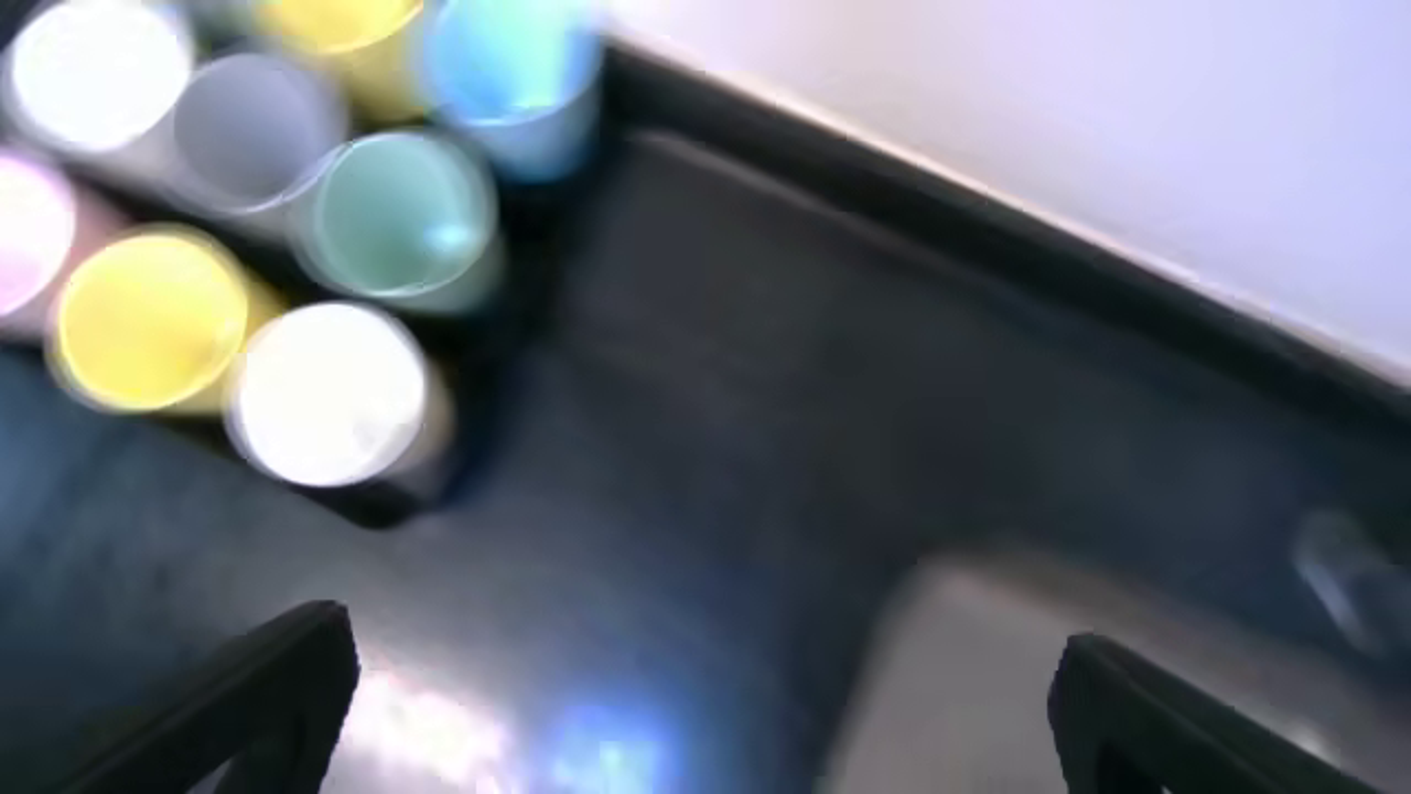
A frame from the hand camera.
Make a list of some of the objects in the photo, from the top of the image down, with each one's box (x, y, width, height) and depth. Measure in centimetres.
- blue cup: [421, 0, 181, 183], 35.6 cm
- black tray: [95, 46, 1314, 483], 39.5 cm
- gray cup: [165, 53, 183, 187], 34.3 cm
- green cup: [293, 130, 212, 185], 34.9 cm
- yellow cup: [49, 227, 233, 185], 32.9 cm
- white cup: [227, 302, 227, 185], 30.7 cm

